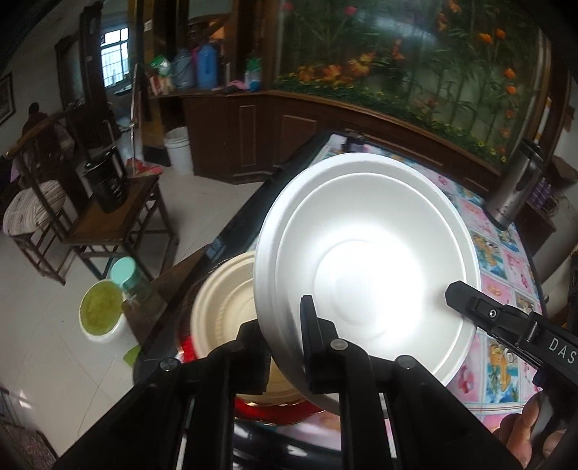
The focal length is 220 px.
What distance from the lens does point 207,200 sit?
1.512 meters

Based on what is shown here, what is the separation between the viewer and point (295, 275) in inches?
4.61

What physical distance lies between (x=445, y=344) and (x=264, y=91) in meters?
1.504

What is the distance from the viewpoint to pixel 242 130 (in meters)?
1.348

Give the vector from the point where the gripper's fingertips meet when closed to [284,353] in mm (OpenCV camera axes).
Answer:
(0, 11, -44)

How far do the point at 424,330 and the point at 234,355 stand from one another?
0.418 feet

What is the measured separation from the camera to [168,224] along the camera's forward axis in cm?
111.5

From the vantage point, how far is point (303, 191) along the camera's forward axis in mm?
108

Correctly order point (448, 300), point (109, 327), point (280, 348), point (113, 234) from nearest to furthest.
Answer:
point (280, 348)
point (448, 300)
point (109, 327)
point (113, 234)

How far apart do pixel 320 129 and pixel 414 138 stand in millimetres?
589

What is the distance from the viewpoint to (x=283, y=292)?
0.104 m

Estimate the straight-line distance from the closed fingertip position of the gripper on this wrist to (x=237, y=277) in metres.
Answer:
0.106

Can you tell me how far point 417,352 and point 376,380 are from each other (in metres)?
0.082

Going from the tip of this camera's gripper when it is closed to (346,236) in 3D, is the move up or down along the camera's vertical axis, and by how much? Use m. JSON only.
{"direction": "up", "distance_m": 0.040}

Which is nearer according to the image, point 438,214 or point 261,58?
point 438,214

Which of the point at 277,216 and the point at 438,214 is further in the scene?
the point at 438,214

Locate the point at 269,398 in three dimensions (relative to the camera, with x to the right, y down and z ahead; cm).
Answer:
(-1.6, 13.9, 16.7)

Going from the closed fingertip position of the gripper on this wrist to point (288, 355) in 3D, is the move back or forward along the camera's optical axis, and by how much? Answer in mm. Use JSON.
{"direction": "back", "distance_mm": 44}

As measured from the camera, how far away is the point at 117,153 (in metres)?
0.708

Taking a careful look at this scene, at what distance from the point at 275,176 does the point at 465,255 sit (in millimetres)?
414

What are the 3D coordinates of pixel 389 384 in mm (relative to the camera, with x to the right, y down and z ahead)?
(37, 50, 62)

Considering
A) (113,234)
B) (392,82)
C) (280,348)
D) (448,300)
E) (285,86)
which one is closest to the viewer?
(280,348)

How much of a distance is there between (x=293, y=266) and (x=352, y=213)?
0.052 m

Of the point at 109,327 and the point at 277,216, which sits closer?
the point at 277,216

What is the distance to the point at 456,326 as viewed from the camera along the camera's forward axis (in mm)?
113

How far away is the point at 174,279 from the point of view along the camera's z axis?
57.0 centimetres

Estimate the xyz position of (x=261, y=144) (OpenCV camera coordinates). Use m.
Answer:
(-0.180, -0.717, 1.478)
